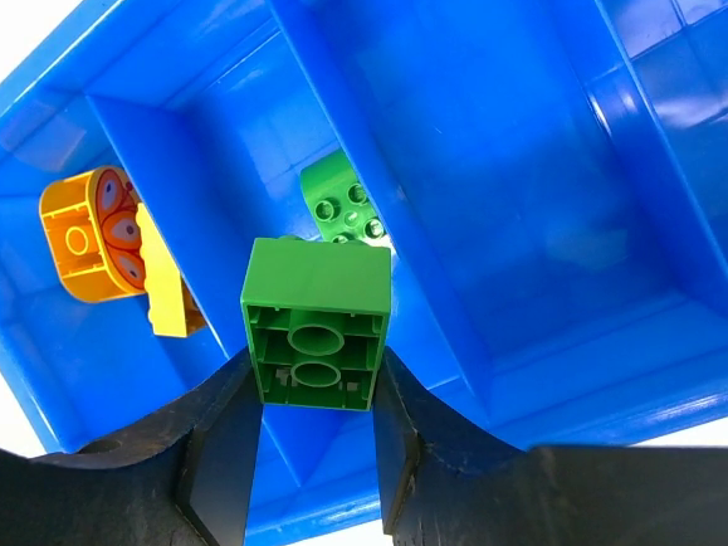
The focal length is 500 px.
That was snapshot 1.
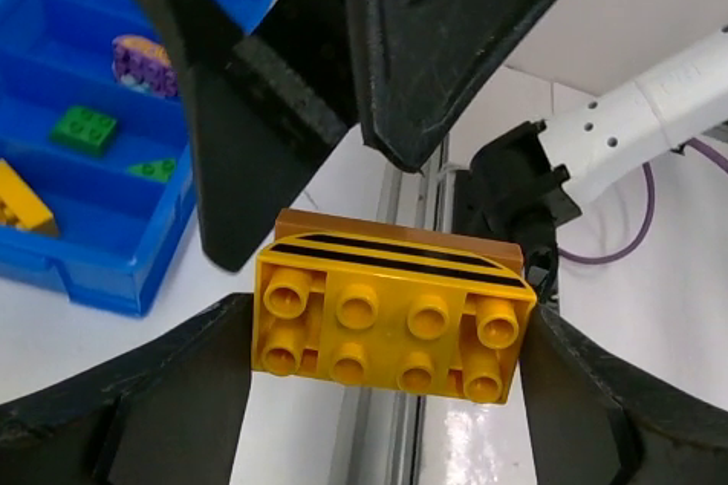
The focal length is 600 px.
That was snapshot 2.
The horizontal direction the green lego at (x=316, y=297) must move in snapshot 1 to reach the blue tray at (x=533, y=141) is right.
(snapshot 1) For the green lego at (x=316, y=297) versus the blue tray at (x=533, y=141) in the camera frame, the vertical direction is down.
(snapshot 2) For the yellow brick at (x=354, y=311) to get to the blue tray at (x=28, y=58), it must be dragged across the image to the left.
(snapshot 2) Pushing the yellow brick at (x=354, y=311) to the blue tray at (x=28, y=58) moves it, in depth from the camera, farther
